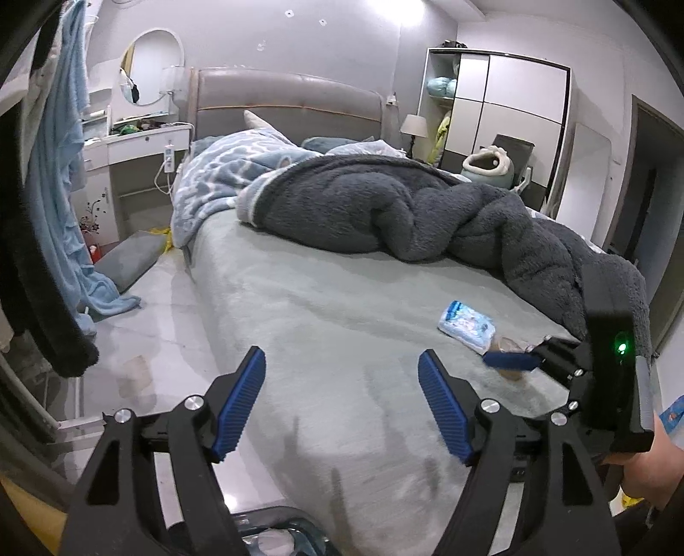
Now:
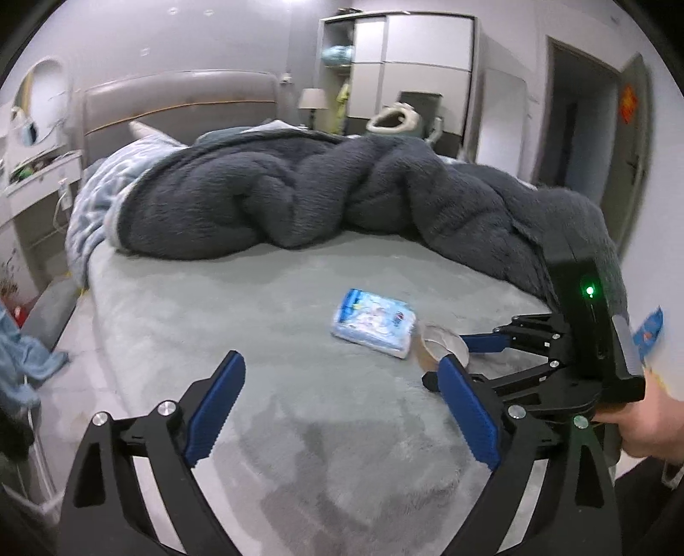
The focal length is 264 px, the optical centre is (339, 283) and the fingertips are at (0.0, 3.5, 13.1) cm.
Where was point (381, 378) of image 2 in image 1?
[466, 365]
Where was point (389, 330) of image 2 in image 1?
[478, 333]
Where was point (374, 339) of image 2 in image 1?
[467, 337]
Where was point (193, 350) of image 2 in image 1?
[332, 317]
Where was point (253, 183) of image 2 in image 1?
[390, 203]
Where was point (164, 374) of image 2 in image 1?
[302, 330]
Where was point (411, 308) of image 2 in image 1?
[493, 323]
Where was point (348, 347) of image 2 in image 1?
[448, 339]
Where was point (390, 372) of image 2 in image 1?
[473, 363]
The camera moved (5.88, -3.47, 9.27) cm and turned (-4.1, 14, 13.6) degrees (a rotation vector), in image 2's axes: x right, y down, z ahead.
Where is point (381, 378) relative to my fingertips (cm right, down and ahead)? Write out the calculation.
Same point in image 1: (466, 365)
Lens distortion: significant, but it mostly cancels in the depth
Without the rotation = (466, 365) rotated by (4.1, -14, -13.6) degrees = (404, 317)
Shift in y = 317 − 378 = -61 px
Pixels from centre = 317 − 283 = 34 px
Depth = (focal length × move down − pixels from centre × move ahead) ÷ shift = (264 × (-3.47) − 34 × 9.27) ÷ (-61) = (-916.08 − 315.18) ÷ (-61) = -1231.26 ÷ (-61) = 20.2 cm
Right of the camera ≈ 3.4 cm
Down from the camera ≈ 7.7 cm
From the fingertips = (right, down, depth) − fingertips = (3.4, 7.7, 20.2) − (0.0, 3.5, 13.1) = (3.4, 4.2, 7.1) cm
Between the fingers? no
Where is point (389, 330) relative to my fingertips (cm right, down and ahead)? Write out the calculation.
Same point in image 1: (478, 333)
Lens distortion: significant, but it mostly cancels in the depth
Without the rotation = (478, 333) rotated by (4.1, -14, -13.6) degrees = (408, 287)
Shift in y = 287 − 330 = -43 px
Pixels from centre = 287 − 283 = 4 px
Depth = (focal length × move down − pixels from centre × move ahead) ÷ shift = (264 × (-3.47) − 4 × 9.27) ÷ (-43) = (-916.08 − 37.08) ÷ (-43) = -953.16 ÷ (-43) = 22.2 cm
Right of the camera ≈ 4.3 cm
Down from the camera ≈ 4.1 cm
From the fingertips = (right, down, depth) − fingertips = (4.3, 4.1, 22.2) − (0.0, 3.5, 13.1) = (4.3, 0.6, 9.1) cm
Between the fingers? no
